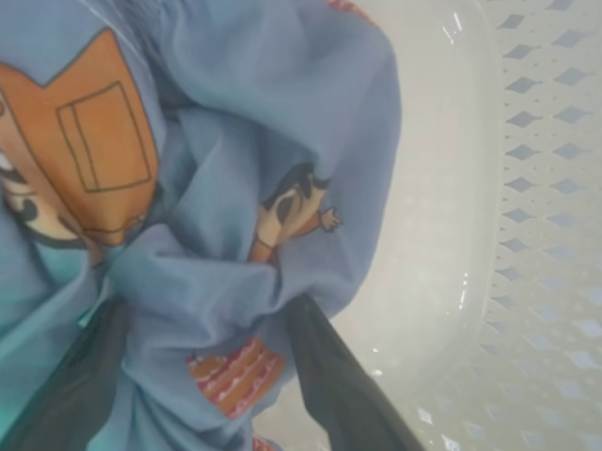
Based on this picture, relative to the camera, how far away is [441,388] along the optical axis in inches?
8.52

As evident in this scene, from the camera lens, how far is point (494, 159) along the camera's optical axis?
19.1 cm

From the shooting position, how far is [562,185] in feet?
0.576

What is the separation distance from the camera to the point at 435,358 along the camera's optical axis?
22.2cm

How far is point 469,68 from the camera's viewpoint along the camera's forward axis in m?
0.176

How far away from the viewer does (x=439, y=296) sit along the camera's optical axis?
0.721ft

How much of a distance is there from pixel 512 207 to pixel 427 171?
0.038 meters

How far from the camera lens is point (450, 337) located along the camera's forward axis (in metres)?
0.222

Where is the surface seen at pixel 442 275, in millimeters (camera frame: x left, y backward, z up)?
(-68, -217, -25)

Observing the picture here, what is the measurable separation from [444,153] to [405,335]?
0.094 m

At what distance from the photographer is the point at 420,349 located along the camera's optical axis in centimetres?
22.4

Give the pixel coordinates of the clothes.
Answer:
[220,97]

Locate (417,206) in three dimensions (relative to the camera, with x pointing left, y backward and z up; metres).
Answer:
(-0.053, -0.205, 0.009)

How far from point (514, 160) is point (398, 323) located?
93 millimetres
